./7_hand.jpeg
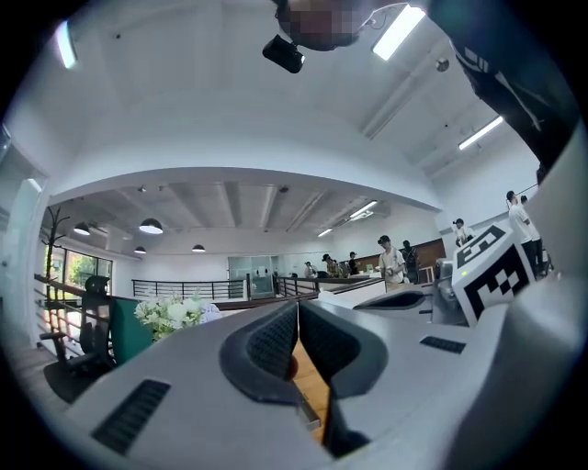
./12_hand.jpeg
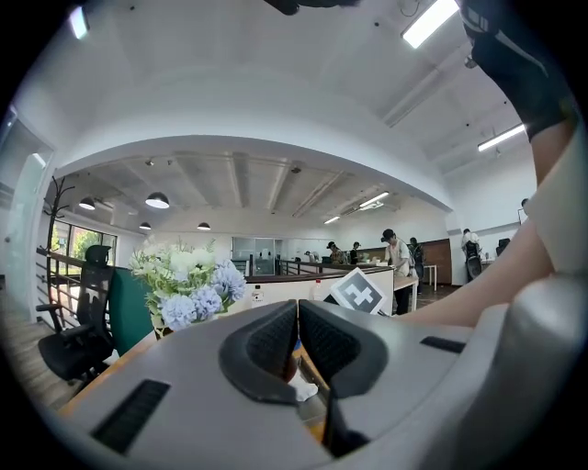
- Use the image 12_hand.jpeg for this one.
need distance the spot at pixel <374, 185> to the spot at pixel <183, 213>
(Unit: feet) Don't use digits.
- Twenty-three feet
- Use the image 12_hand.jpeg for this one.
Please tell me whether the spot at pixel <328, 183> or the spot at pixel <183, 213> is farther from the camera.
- The spot at pixel <183, 213>
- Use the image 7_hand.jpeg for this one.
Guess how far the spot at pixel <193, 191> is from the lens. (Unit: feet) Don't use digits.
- Ten feet
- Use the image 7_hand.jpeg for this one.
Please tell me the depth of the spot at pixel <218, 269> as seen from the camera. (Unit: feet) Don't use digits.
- Fourteen feet
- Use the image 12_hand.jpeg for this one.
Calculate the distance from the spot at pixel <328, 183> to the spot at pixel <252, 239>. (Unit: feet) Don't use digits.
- Twelve feet
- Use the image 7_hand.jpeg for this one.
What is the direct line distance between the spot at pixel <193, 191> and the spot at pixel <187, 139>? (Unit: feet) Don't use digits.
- Eight feet
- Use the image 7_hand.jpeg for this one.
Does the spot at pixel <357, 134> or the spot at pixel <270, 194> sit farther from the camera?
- The spot at pixel <270, 194>
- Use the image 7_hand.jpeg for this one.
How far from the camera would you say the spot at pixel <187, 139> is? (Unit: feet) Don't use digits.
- Three feet
